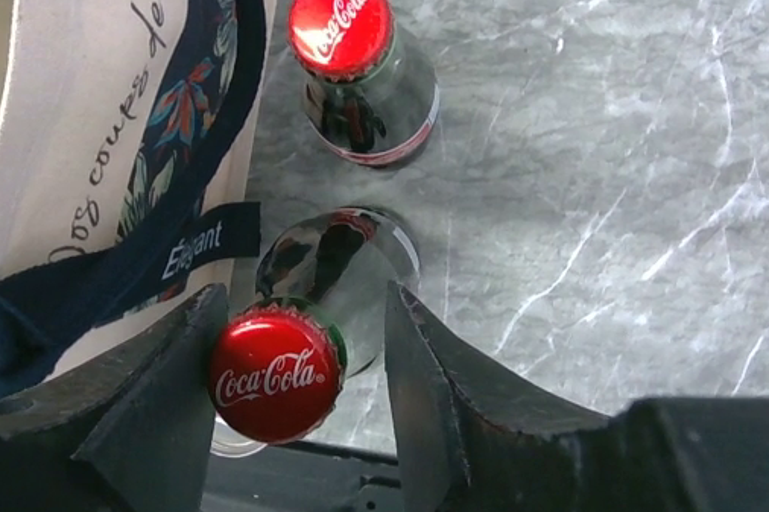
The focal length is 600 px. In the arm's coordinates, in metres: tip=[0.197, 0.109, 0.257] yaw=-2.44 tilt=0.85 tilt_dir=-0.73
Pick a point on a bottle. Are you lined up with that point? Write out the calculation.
Bottle: at (379, 110)
Going straight down, the gripper lands at: (303, 298)
Error right in the picture ≈ 0.013 m
Error up in the picture ≈ 0.056 m
Picture right, in the arm's axes = (cos(yaw), sin(yaw)) = (cos(-2.44), sin(-2.44)) = (-0.764, -0.645)
Picture up, in the arm's axes = (-sin(yaw), cos(yaw)) = (0.645, -0.764)
Move = error right · picture right + error up · picture up = 0.013 · (-0.764, -0.645) + 0.056 · (0.645, -0.764) = (0.026, -0.051) m
Goal = tip + move = (0.197, 0.109) + (0.026, -0.051) = (0.223, 0.058) m
Length of the move = √(0.026² + (-0.051)²) = 0.057 m
Lined up (within 0.02 m)? 0.057 ≥ 0.02, so no
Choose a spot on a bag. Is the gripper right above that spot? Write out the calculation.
Bag: at (119, 56)
Going straight down, the gripper lands at: (303, 298)
Error right in the picture ≈ -0.074 m
Error up in the picture ≈ 0.075 m
Picture right, in the arm's axes = (cos(yaw), sin(yaw)) = (cos(-2.44), sin(-2.44)) = (-0.764, -0.645)
Picture up, in the arm's axes = (-sin(yaw), cos(yaw)) = (0.645, -0.764)
Move = error right · picture right + error up · picture up = -0.074 · (-0.764, -0.645) + 0.075 · (0.645, -0.764) = (0.105, -0.010) m
Goal = tip + move = (0.197, 0.109) + (0.105, -0.010) = (0.302, 0.099) m
Length of the move = √(0.105² + (-0.010)²) = 0.105 m
Lined up (within 0.02 m)? 0.105 ≥ 0.02, so no
